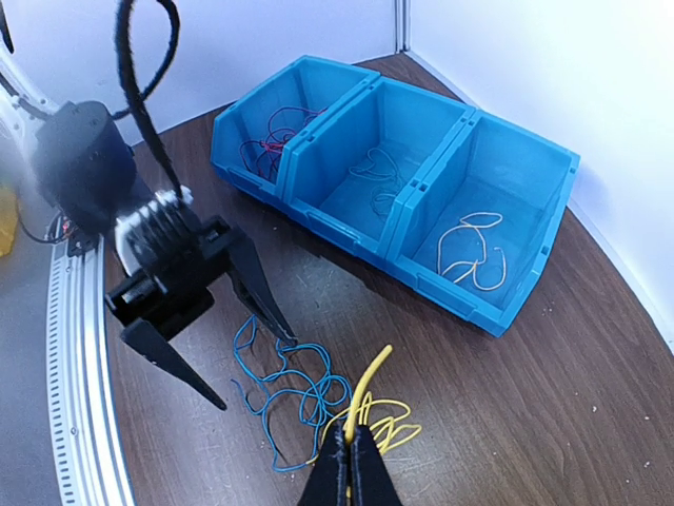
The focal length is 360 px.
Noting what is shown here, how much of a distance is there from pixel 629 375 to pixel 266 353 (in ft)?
1.487

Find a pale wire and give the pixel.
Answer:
(474,254)

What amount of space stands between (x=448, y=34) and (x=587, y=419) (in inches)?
27.73

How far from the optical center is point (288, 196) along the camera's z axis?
0.437 metres

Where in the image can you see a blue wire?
(374, 170)

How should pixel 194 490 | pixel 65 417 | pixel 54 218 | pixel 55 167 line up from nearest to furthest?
pixel 55 167, pixel 194 490, pixel 65 417, pixel 54 218

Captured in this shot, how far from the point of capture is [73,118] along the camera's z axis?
0.184 m

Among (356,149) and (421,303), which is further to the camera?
(356,149)

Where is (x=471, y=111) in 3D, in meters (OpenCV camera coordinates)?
(0.171, -0.184, 0.429)

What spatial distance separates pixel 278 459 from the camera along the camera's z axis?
33.1cm

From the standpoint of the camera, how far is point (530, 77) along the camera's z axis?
0.475m

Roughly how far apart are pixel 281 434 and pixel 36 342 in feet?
1.434

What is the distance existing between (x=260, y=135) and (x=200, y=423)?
424mm

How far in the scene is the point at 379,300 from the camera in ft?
1.382

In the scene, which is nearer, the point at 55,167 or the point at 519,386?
the point at 55,167

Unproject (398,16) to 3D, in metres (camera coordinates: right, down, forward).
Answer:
(0.132, -0.549, 0.709)

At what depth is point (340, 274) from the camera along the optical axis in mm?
446

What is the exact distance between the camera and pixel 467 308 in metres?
0.357

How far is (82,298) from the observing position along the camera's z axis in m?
0.454
